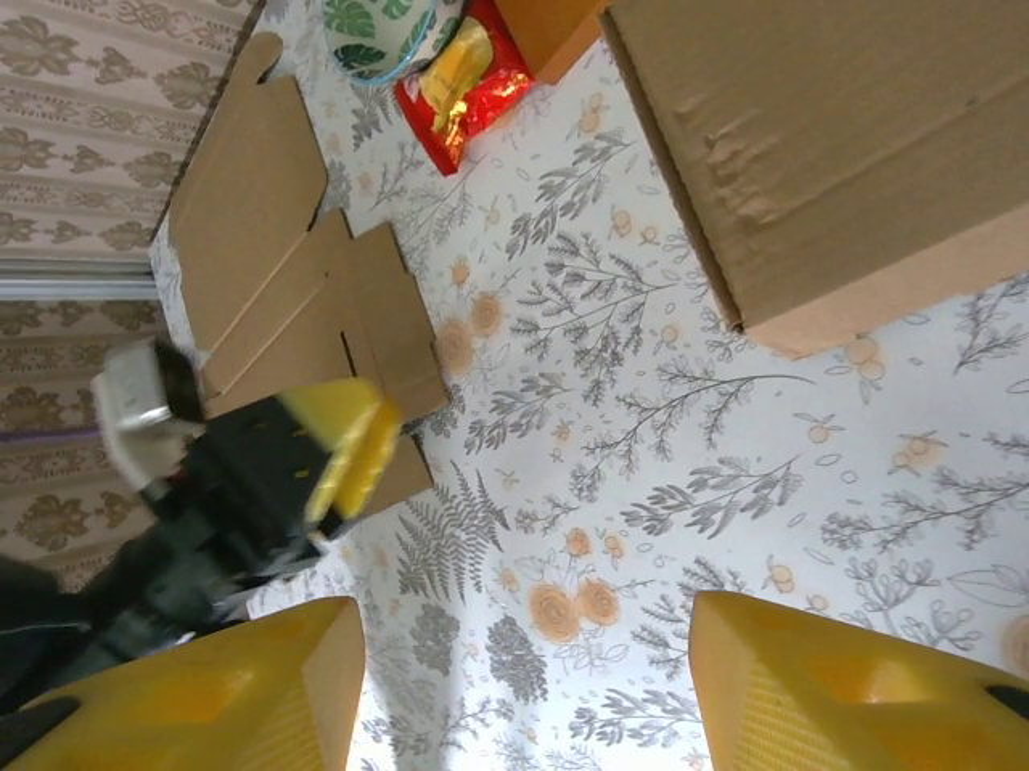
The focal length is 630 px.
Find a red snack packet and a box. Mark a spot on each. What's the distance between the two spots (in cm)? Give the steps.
Red snack packet: at (479, 76), depth: about 37.7 cm
Box: at (295, 304), depth: about 58.9 cm
Gap in the image plane: about 21.7 cm
Depth gap = 58.9 - 37.7 = 21.2 cm
Total distance = sqrt(gap in the image plane^2 + depth gap^2) = sqrt(21.7^2 + 21.2^2) = 30.3 cm
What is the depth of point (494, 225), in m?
0.413
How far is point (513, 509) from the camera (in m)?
0.429
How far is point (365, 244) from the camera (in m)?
0.495
